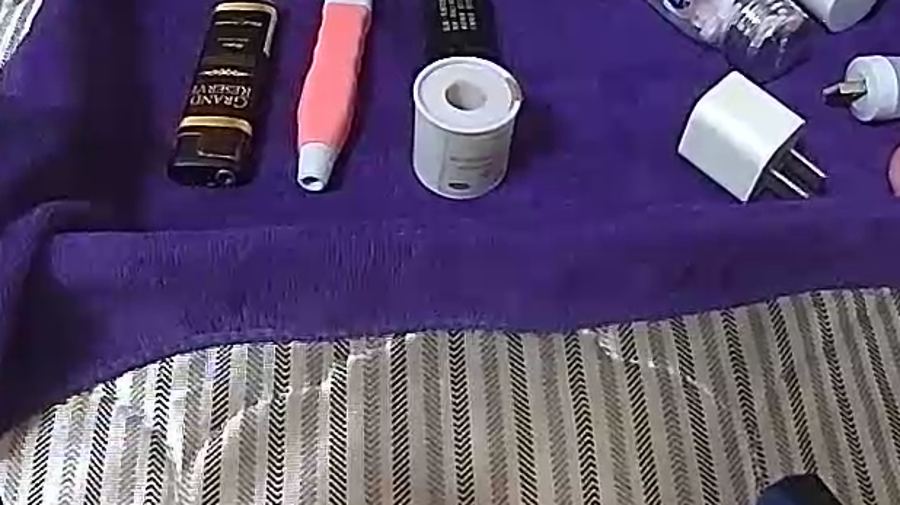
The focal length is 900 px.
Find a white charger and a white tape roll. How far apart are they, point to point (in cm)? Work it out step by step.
White charger: at (743, 137), depth ~ 24.9 cm
White tape roll: at (466, 127), depth ~ 24.3 cm
Gap in the image plane ~ 8.4 cm
Depth gap = 24.9 - 24.3 = 0.6 cm
Straight-line distance = sqrt(gap in the image plane**2 + depth gap**2) = sqrt(8.4**2 + 0.6**2) = 8.4 cm
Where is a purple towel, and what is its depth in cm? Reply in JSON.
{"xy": [539, 236], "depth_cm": 21.6}
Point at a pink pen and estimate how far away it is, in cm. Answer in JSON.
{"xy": [331, 83], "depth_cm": 27.7}
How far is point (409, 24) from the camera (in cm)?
31.1
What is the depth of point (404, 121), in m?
0.282
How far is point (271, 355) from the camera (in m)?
0.237
